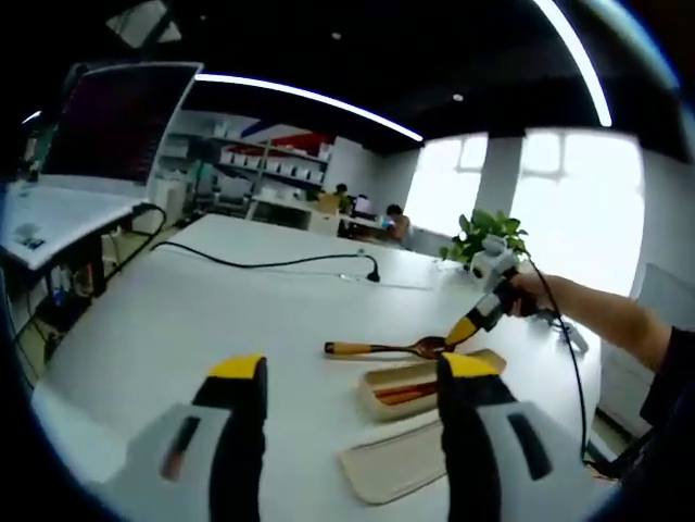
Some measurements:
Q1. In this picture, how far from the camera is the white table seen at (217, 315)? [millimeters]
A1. 244 mm

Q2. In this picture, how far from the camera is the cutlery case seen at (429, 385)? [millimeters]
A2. 216 mm

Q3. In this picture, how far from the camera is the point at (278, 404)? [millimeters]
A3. 155 mm

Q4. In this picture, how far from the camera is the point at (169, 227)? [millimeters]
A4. 2570 mm

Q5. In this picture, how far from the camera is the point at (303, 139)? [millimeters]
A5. 4396 mm

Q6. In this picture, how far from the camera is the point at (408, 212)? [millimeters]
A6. 4052 mm

